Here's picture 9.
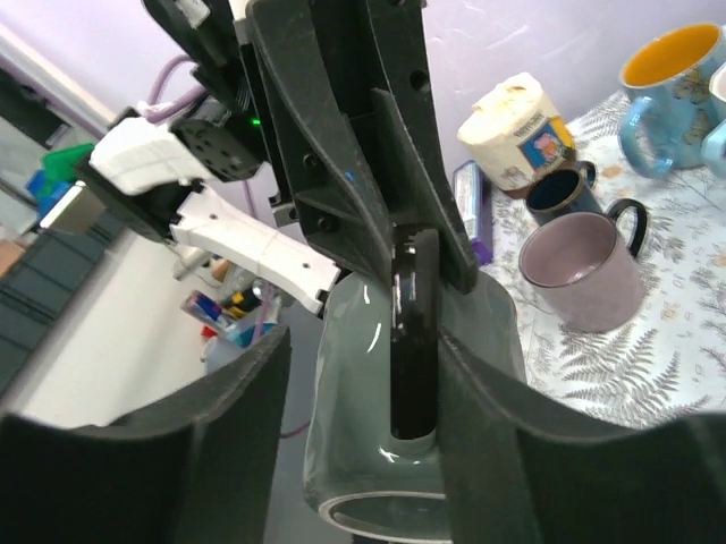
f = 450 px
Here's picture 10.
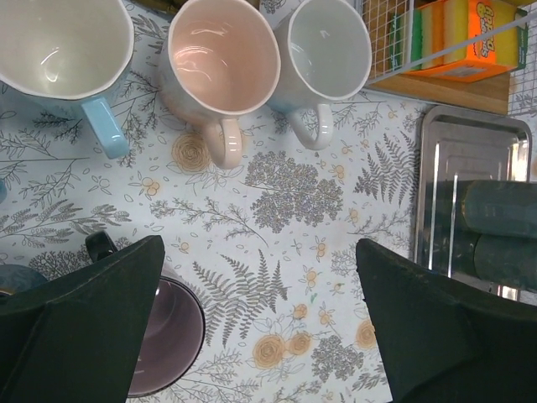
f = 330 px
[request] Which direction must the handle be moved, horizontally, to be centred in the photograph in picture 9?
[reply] left
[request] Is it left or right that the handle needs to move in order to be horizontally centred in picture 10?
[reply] right
